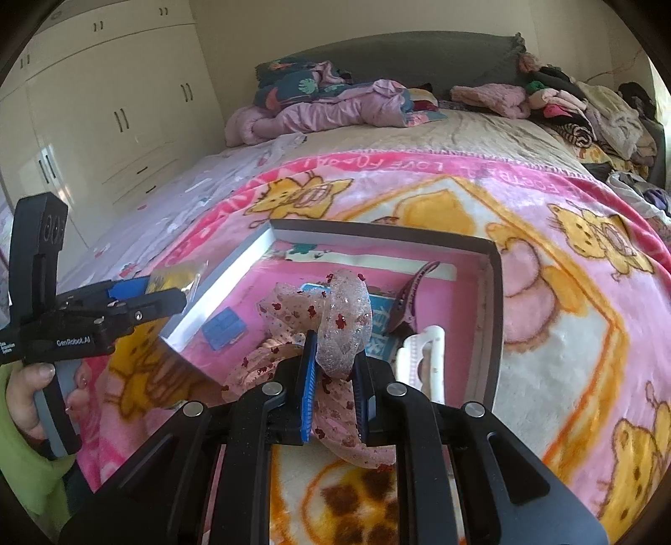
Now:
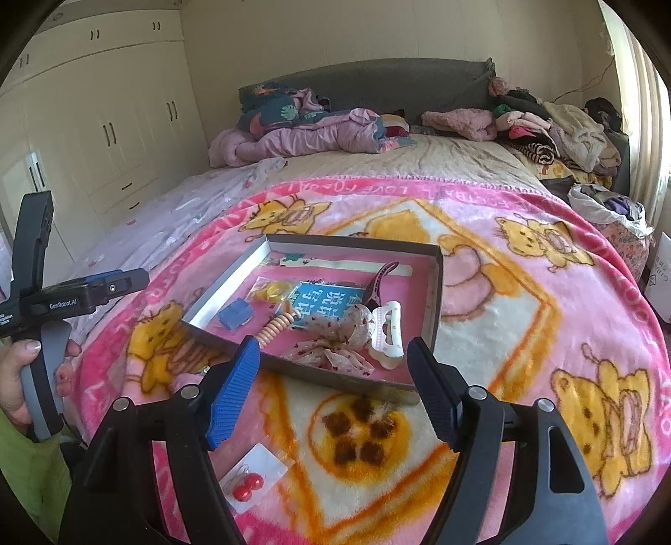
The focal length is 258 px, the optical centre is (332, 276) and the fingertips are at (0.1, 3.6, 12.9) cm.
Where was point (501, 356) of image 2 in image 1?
[567, 406]
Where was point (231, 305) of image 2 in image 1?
[218, 316]
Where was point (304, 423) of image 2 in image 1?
[298, 492]
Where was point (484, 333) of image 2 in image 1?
[548, 370]
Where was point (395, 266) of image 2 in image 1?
[435, 266]
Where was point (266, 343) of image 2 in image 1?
[257, 374]
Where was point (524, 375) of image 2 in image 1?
[589, 431]
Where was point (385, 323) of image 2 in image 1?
[422, 361]
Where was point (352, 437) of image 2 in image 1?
[360, 518]
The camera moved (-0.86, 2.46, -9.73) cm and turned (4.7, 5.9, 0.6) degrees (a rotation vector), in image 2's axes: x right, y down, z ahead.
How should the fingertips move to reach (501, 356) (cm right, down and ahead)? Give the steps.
Same point in image 1: (567, 406)
Lens distortion: too large to triangulate
Depth by eye ~ 22.6 cm
Right of the camera ~ 18.2 cm
Down from the camera ~ 8.7 cm
Offset = (right, down, depth) - fingertips = (18.2, 8.7, 22.6) - (0.1, 3.6, 12.9) = (18.1, 5.1, 9.7) cm
Between the fingers? no
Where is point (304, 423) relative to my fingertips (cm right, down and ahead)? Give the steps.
Same point in image 1: (298, 492)
Lens distortion: too large to triangulate
Depth by eye ~ 21.4 cm
Right of the camera ~ -2.7 cm
Down from the camera ~ 13.9 cm
Offset = (right, down, depth) - fingertips = (-2.7, 13.9, 21.4) - (0.1, 3.6, 12.9) = (-2.8, 10.3, 8.5) cm
Between the fingers? no
